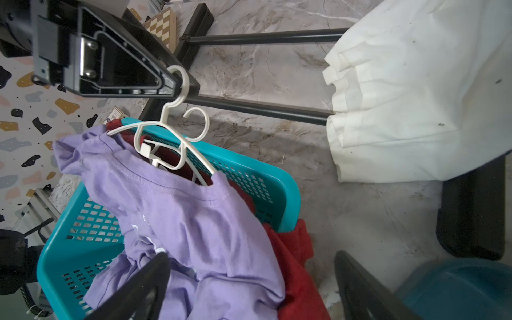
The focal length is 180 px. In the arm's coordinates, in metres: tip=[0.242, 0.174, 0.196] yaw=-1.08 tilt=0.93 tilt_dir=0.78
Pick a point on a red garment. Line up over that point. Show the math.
Red garment: pixel (301, 306)
Going straight down, the gripper lands at: (279, 255)
Offset right in the picture: about 0.015 m
Offset up in the picture: about -0.031 m
Picture right, in the arm's axes = (cos(yaw), sin(yaw)) = (cos(-1.08), sin(-1.08)) = (0.471, -0.882)
Picture up, in the arm's axes = (-sin(yaw), cos(yaw)) = (0.882, 0.471)
Move = offset right * picture right + offset up * picture up = 0.015 * (0.471, -0.882) + (-0.031) * (0.882, 0.471) = (-0.020, -0.028) m
Goal = tip + move = (0.242, 0.174) + (-0.020, -0.028) = (0.222, 0.146) m
Length of the move = sqrt((-0.020)^2 + (-0.028)^2) = 0.034 m
Lined up already (within 0.02 m)? 0.034 >= 0.02, so no
